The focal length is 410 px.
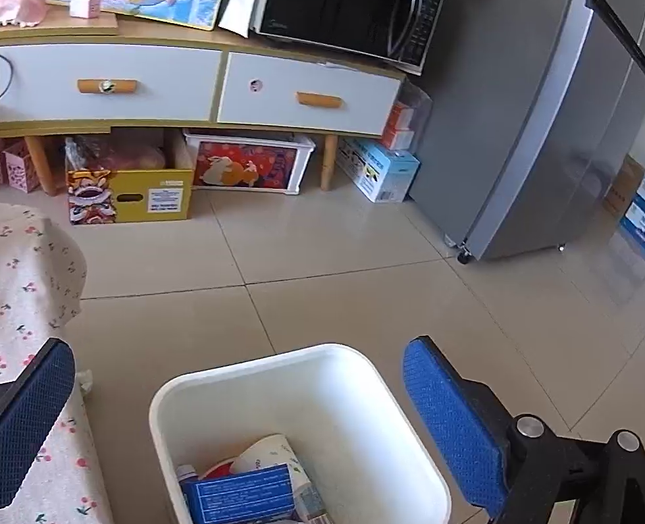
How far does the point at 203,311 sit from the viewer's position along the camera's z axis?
28.32 inches

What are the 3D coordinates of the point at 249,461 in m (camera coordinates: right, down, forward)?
(-0.079, 0.246, 0.452)

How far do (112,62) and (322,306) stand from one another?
64.7cm

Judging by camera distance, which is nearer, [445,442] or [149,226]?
[445,442]

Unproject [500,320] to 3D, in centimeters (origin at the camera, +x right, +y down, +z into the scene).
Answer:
(47.1, 15.5, 98.6)

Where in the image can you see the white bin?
(373, 393)

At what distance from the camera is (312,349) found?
1.310ft

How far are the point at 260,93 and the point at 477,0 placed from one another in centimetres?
67.7

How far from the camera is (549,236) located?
4.138 feet

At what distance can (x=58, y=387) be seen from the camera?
0.273 feet

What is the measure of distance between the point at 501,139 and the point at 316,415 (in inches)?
32.82

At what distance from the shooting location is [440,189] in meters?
1.156

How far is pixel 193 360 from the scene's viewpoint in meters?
0.636

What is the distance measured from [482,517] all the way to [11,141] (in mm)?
1249

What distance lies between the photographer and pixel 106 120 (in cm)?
71.2

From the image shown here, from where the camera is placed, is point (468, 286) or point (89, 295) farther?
point (468, 286)

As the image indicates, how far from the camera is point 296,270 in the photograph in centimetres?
88.8

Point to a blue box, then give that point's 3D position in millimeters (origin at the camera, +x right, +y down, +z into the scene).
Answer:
(241,496), at (-74, 253, 379)

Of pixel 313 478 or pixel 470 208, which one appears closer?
pixel 313 478
